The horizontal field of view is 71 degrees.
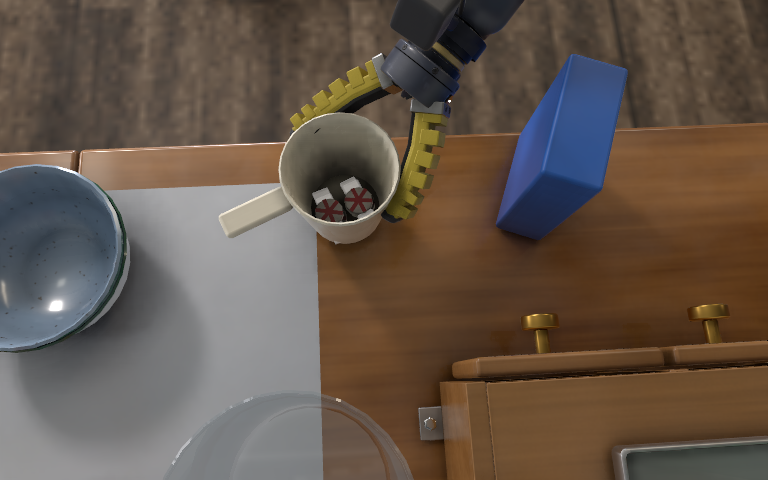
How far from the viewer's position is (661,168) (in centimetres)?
47.4

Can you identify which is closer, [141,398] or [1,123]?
[141,398]

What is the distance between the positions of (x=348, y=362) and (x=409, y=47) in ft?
0.775

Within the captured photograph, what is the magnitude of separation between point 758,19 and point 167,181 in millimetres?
1690

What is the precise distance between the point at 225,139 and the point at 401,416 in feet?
3.592

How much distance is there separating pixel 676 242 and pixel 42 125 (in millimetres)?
1441

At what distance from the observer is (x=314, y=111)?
1.217 feet

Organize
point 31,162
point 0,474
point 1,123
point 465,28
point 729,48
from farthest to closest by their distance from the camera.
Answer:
point 729,48
point 1,123
point 31,162
point 0,474
point 465,28

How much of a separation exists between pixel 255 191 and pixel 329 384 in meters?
0.170

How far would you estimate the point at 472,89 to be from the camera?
141.1 centimetres

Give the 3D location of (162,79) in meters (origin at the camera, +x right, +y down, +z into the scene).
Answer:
(-0.567, -0.411, 1.390)

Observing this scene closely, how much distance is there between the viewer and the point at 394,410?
0.416 metres

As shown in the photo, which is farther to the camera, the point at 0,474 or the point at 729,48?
the point at 729,48

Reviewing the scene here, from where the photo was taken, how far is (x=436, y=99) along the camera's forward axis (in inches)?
13.55

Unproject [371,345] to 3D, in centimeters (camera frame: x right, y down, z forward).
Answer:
(-1.0, 8.3, 42.8)

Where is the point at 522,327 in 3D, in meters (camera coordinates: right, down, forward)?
(0.097, 0.061, 0.380)

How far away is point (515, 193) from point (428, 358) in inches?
5.68

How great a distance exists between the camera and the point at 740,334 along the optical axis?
1.441ft

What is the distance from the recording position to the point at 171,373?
0.417m

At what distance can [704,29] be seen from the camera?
1479 mm

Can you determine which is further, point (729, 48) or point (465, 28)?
point (729, 48)

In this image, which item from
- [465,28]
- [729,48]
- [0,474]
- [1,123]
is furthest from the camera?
[729,48]

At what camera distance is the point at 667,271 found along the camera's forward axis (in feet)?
1.478
